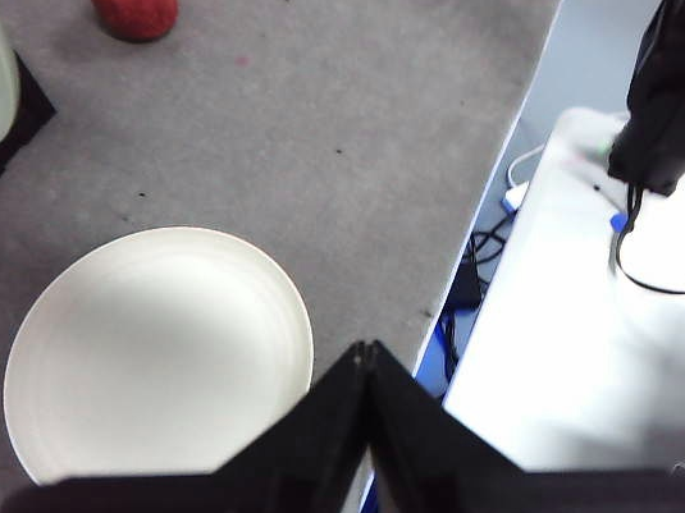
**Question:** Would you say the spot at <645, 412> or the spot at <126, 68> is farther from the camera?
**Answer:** spot at <126, 68>

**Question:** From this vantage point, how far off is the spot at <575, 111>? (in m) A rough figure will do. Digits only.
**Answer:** 0.52

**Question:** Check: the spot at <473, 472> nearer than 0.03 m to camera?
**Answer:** No.

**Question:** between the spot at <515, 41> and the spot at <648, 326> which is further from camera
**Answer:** spot at <515, 41>

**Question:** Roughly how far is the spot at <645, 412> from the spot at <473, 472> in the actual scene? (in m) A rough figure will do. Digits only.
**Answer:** 0.41

